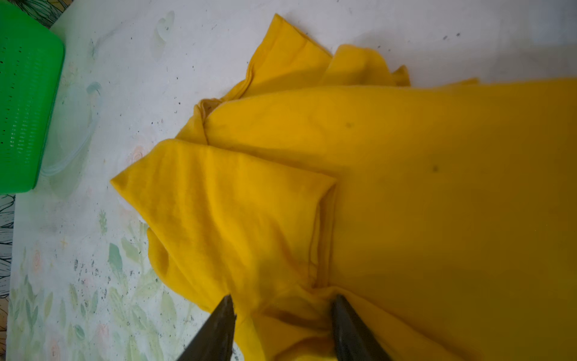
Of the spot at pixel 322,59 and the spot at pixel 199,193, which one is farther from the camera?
Given the spot at pixel 199,193 and the spot at pixel 322,59, the farther one from the lens is the spot at pixel 322,59.
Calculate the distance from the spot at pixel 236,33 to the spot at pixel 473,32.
The real-world distance between the spot at pixel 236,33 and the spot at pixel 473,32 is approximately 17.9 centimeters.
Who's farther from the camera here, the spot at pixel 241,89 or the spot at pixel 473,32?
Comparing the spot at pixel 473,32 and the spot at pixel 241,89, the more distant object is the spot at pixel 241,89.
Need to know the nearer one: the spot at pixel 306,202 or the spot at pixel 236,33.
Between the spot at pixel 306,202 and the spot at pixel 236,33, the lens is nearest to the spot at pixel 306,202.
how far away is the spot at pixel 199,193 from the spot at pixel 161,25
From the spot at pixel 161,25 to the spot at pixel 199,193 it is 25.1 centimeters.
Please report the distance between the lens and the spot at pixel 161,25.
From the viewpoint of this photo, the spot at pixel 161,25 is 24.8 centimeters away.
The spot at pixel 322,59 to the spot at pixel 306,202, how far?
The distance from the spot at pixel 322,59 to the spot at pixel 306,202 is 10.9 centimeters.
